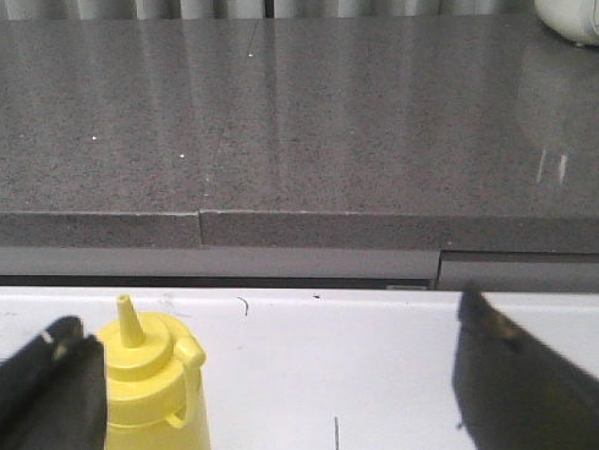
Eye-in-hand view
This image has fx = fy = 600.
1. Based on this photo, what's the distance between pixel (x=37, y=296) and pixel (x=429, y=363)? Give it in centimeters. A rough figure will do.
around 38 cm
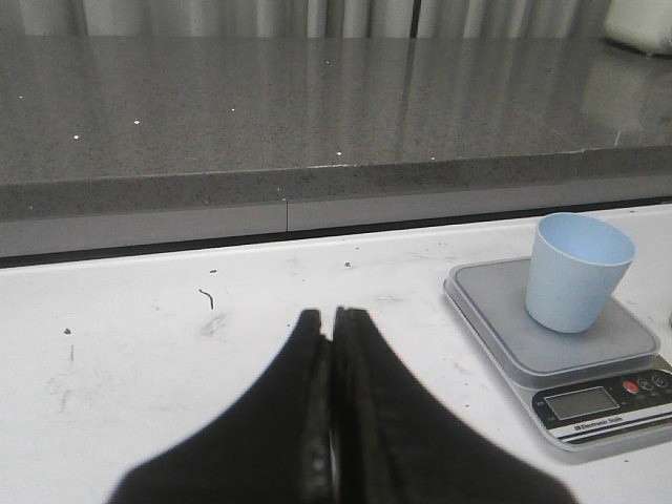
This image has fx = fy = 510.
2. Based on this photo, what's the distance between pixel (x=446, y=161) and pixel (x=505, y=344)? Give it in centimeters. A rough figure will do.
around 25 cm
